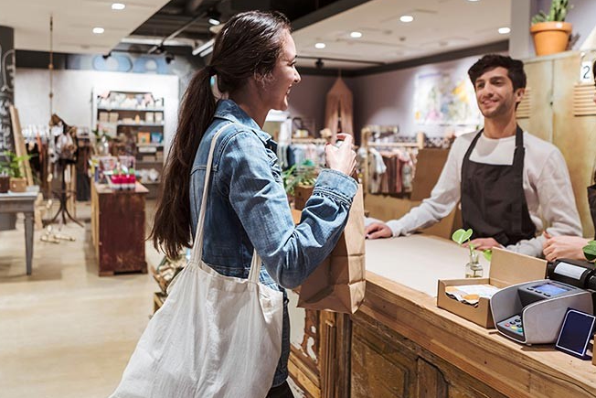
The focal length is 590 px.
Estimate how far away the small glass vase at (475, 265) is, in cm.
171.1
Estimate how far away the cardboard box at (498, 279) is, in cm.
156.8
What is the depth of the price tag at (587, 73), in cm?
337.5
